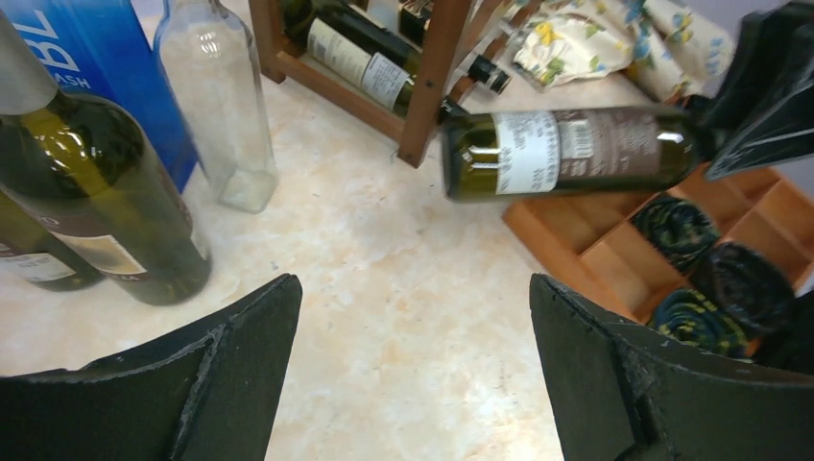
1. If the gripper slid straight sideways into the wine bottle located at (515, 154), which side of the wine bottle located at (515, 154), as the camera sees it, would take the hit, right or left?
left
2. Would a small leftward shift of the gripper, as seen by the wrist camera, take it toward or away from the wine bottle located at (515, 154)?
away from
